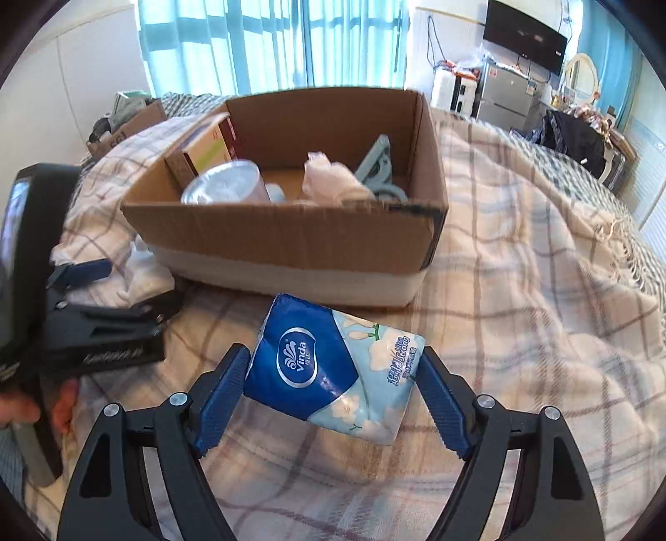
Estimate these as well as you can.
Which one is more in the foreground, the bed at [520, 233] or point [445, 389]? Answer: Point [445, 389].
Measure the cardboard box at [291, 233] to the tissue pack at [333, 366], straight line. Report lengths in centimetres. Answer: About 6.6 centimeters.
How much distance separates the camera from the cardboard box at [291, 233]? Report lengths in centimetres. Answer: About 12.4 centimeters.
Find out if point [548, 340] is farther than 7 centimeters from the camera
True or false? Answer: True.
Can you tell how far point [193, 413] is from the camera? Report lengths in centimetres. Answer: About 6.3 centimeters.
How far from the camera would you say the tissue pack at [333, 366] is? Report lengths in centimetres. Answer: About 10.5 centimeters.
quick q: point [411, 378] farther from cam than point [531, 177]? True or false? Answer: False.
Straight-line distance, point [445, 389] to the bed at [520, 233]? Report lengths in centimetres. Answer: About 22.1 centimeters.
